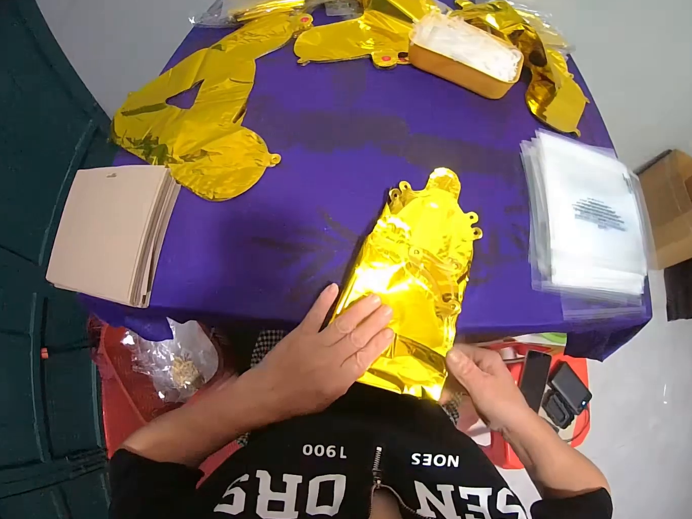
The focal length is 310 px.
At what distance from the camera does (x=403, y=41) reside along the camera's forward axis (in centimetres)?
45.0

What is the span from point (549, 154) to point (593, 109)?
0.888ft

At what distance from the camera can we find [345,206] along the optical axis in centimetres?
36.2

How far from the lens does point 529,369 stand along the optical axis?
626 mm

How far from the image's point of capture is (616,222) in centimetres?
34.2

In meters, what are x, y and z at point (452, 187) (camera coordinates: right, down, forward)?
(0.135, -0.093, 0.376)

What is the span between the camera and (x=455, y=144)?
1.310 ft

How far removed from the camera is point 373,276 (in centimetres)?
33.0

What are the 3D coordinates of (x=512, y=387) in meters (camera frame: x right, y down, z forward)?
(0.168, 0.133, 0.269)

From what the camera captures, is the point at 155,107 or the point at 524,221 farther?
the point at 155,107

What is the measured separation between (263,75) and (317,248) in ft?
1.053

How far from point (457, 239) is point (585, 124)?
1.294 feet

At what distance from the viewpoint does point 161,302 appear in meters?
0.388

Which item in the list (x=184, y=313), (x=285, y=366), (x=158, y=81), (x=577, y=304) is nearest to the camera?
(x=285, y=366)

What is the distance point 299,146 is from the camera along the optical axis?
0.391 metres

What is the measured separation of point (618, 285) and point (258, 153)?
548mm

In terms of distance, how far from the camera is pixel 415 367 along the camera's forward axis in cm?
30.5

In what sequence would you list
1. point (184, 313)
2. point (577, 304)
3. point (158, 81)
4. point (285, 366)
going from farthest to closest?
point (158, 81) > point (184, 313) > point (577, 304) > point (285, 366)

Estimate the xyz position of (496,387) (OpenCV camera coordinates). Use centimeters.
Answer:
(14.8, 12.9, 26.7)

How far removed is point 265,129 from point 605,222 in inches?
20.39

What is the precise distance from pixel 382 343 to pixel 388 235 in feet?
0.381

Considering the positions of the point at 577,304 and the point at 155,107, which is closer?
the point at 577,304

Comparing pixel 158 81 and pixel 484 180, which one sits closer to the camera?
pixel 484 180
